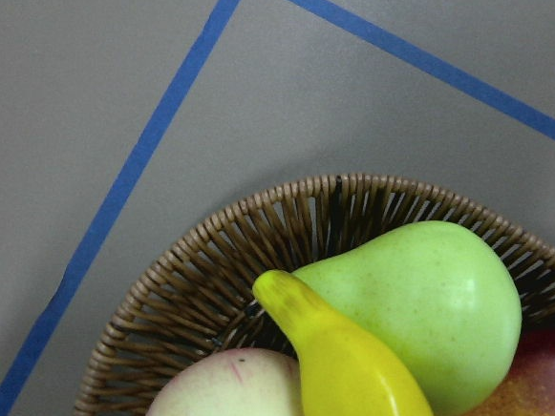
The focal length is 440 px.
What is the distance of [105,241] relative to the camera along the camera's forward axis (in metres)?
0.22

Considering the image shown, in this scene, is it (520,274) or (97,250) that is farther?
(97,250)

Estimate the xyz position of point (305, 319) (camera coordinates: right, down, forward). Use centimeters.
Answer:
(0.9, 3.6, 14.2)

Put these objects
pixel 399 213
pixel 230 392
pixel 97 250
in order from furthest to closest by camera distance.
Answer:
1. pixel 97 250
2. pixel 399 213
3. pixel 230 392

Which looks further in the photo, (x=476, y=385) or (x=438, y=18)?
(x=438, y=18)

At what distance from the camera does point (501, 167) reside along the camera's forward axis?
0.761 ft

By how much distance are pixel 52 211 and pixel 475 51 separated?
0.23m

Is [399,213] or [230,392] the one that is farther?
[399,213]

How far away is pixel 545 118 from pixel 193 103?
0.611 feet

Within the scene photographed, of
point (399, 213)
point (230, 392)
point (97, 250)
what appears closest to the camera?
point (230, 392)

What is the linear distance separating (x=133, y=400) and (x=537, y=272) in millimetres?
182

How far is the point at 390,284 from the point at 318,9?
15.3cm

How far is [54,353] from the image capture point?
0.21 metres

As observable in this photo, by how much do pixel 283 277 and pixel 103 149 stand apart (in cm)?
12.2

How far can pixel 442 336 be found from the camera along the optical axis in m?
0.15

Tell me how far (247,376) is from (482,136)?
172mm

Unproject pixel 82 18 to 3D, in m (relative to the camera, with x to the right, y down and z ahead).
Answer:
(-0.100, -0.098, 0.225)

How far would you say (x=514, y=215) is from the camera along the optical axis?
0.23 metres

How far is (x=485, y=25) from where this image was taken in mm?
235

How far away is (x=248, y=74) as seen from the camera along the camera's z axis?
0.745 ft

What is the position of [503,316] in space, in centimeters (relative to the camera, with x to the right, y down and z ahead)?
(7.7, 3.7, 15.1)

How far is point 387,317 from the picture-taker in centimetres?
15.2

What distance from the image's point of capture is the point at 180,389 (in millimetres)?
156
